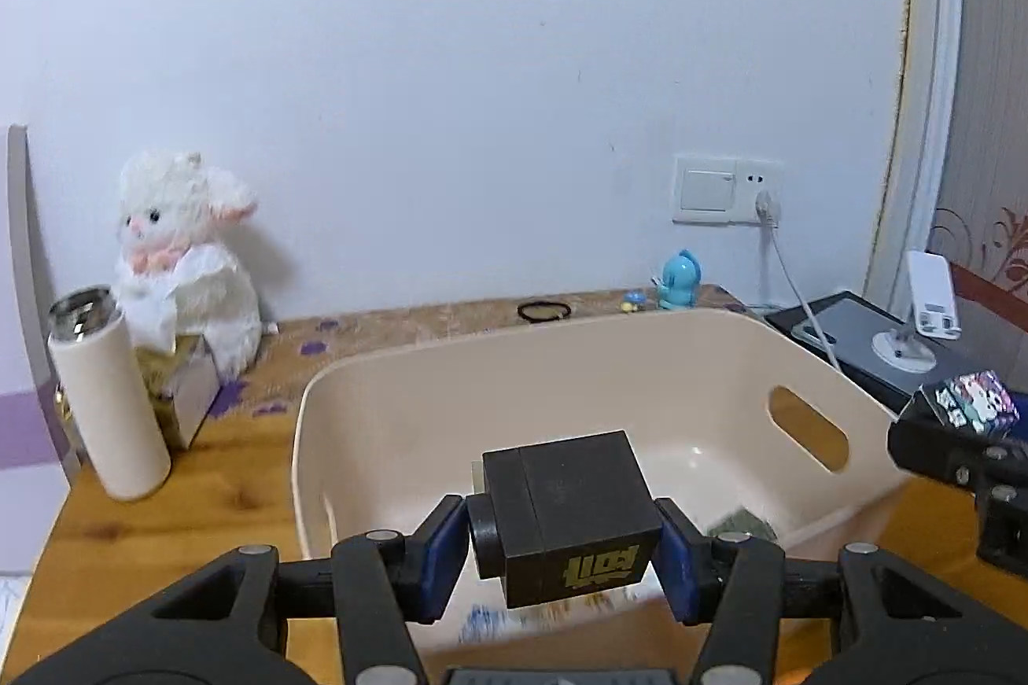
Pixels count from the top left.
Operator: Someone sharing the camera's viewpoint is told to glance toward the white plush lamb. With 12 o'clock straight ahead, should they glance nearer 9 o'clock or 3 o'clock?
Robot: 9 o'clock.
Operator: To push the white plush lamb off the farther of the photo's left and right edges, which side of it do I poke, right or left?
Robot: Left.
